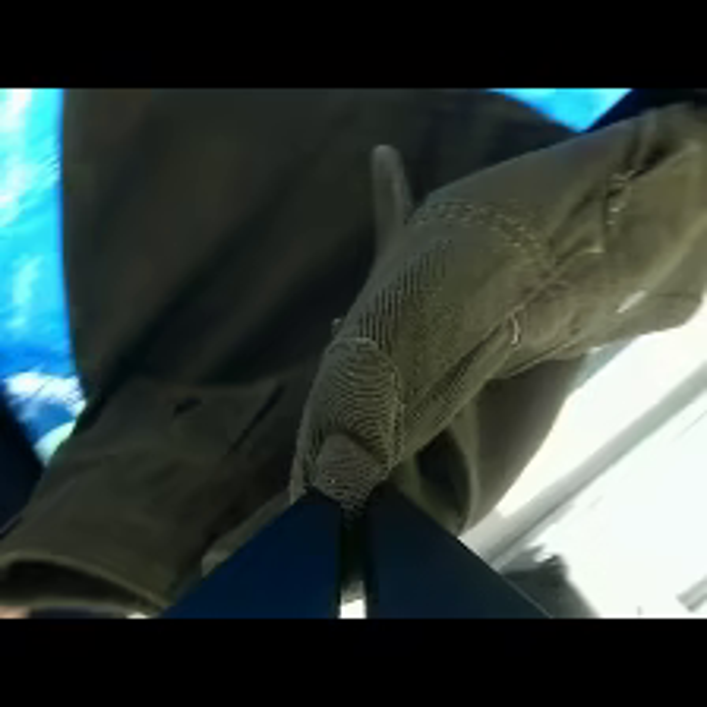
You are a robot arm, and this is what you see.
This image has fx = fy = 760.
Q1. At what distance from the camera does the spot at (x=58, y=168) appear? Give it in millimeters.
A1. I'd say 355 mm.

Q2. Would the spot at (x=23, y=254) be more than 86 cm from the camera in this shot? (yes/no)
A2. no

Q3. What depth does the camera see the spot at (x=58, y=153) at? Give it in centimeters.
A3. 35.3 cm or so.

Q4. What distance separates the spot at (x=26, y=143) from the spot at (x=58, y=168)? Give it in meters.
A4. About 0.017 m, straight-line.

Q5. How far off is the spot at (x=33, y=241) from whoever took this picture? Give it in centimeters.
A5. It's 36.7 cm away.

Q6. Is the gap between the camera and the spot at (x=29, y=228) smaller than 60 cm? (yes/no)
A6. yes

